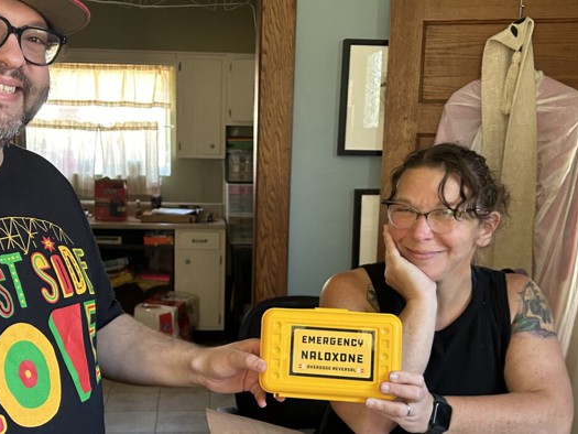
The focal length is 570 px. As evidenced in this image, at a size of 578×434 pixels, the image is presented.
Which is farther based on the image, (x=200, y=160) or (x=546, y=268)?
(x=200, y=160)

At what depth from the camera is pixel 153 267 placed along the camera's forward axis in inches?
173

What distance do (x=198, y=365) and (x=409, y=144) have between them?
1.25m

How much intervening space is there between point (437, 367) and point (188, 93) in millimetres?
3596

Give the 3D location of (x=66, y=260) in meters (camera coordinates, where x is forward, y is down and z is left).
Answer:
(0.99, 0.08, 0.40)

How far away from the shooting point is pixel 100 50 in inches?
173

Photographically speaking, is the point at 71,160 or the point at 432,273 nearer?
the point at 432,273

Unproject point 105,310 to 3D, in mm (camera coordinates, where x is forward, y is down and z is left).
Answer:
(1134, 190, 376)

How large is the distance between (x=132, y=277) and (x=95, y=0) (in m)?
1.95

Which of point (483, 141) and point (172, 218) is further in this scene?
point (172, 218)

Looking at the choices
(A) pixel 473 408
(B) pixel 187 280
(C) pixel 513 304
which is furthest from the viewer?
(B) pixel 187 280

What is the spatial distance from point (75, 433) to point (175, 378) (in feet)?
0.78

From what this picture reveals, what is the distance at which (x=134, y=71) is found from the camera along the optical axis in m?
4.55

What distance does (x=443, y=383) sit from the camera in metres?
1.30

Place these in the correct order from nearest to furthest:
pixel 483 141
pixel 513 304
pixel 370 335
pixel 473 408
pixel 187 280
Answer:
pixel 370 335 < pixel 473 408 < pixel 513 304 < pixel 483 141 < pixel 187 280

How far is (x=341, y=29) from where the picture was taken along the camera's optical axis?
2107 millimetres

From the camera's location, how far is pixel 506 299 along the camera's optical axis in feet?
4.59

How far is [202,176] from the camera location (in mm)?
4766

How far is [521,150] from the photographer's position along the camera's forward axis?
1876 mm

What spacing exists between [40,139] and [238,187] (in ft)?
5.66

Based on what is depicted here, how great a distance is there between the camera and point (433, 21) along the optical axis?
1984 millimetres

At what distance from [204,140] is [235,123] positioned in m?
0.30

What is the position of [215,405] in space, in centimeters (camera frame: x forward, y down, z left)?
(320, 108, 42)
